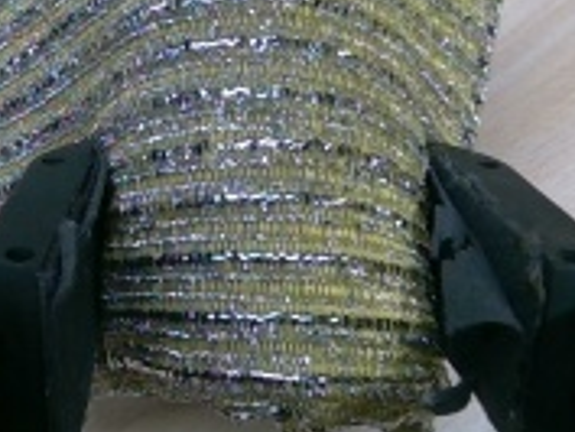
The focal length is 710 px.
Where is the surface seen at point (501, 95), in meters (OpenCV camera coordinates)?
(0.048, -0.028, 0.165)

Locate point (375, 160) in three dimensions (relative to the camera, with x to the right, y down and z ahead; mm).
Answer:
(11, -7, 91)

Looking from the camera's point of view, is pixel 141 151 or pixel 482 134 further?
pixel 482 134

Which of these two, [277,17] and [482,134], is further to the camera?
[482,134]

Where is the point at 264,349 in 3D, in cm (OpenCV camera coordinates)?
(-0.3, 1.5, 8.2)

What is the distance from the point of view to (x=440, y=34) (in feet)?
0.338

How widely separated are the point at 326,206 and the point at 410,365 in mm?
22

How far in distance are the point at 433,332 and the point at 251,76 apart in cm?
3.9

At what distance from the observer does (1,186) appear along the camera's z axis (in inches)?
4.52

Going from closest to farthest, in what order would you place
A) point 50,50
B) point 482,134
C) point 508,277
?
point 508,277, point 50,50, point 482,134

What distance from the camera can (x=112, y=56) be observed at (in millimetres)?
94

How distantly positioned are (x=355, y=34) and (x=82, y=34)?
0.126 feet

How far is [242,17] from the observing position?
3.48 inches

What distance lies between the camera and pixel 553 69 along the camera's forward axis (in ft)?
0.548

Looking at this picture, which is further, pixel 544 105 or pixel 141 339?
pixel 544 105

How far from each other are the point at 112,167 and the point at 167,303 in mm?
20

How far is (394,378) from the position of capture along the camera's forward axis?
0.087 meters

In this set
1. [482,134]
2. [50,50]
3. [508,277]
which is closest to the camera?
[508,277]

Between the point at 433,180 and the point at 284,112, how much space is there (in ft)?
0.077

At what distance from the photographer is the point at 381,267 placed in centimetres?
8.8

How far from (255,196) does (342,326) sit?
18 mm

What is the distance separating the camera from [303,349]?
0.083 meters

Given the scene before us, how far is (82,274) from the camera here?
0.079 meters
